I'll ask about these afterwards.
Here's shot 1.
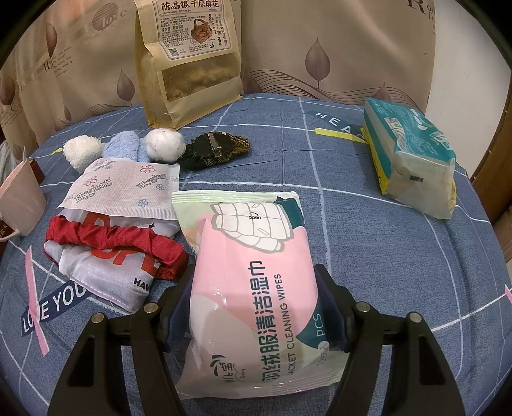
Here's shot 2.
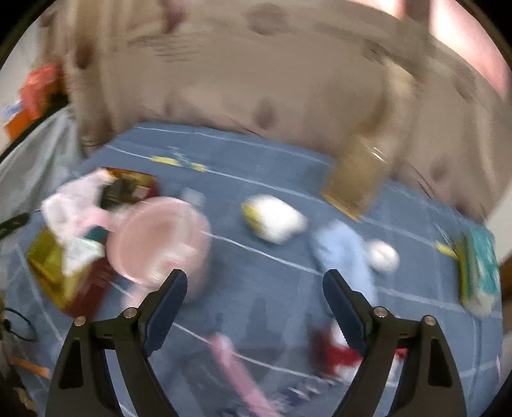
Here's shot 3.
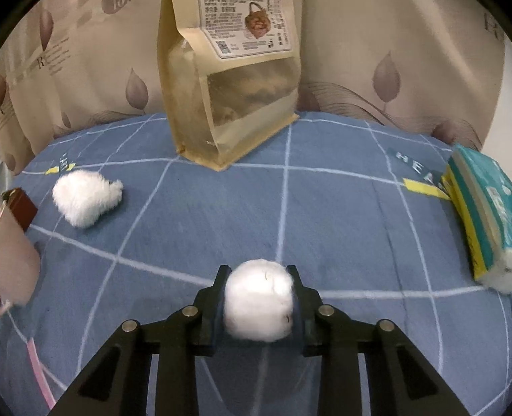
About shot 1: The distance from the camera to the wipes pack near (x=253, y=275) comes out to 0.085 m.
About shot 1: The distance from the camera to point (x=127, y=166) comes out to 0.142 m.
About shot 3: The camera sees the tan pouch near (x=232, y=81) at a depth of 0.158 m.
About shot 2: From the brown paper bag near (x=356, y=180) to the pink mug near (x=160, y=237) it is 0.270 m.
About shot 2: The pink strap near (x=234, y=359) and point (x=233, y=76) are 0.492 m apart.
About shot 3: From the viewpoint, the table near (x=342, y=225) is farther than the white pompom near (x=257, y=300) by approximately 0.062 m.
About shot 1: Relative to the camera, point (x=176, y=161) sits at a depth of 0.185 m.
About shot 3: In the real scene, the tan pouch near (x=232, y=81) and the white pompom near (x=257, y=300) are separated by 0.172 m, point to point.
